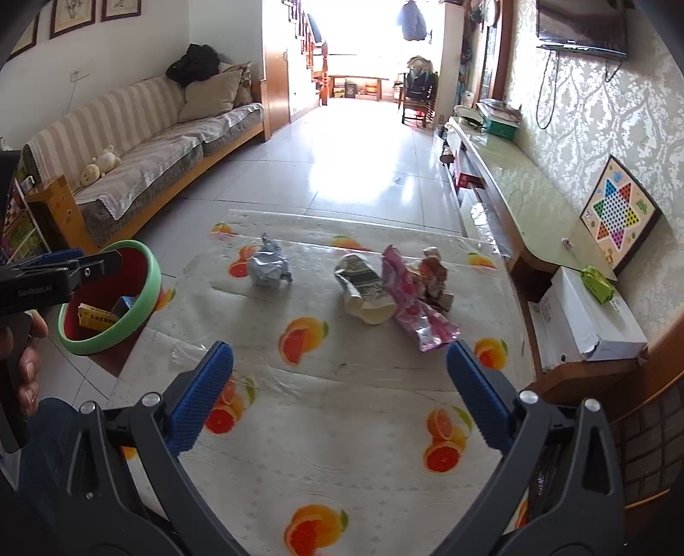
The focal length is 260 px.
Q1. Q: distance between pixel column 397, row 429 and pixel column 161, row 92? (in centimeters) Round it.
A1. 222 centimeters

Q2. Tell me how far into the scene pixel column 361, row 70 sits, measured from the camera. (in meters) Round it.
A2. 3.49 meters

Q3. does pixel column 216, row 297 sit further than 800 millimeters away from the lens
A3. nope

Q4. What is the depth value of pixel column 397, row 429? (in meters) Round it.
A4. 0.23 meters

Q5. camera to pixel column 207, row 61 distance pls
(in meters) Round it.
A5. 1.40 meters

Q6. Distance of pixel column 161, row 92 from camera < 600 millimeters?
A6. nope

